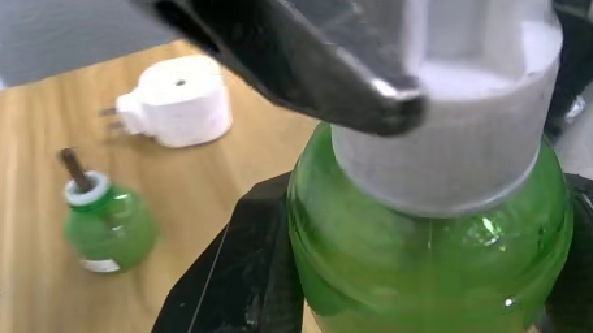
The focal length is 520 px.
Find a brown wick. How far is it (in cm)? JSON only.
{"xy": [69, 160], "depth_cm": 26.0}
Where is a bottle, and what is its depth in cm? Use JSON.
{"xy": [109, 223], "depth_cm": 27.9}
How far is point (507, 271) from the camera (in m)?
0.06
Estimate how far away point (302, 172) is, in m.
0.07
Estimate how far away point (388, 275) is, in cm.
6.1
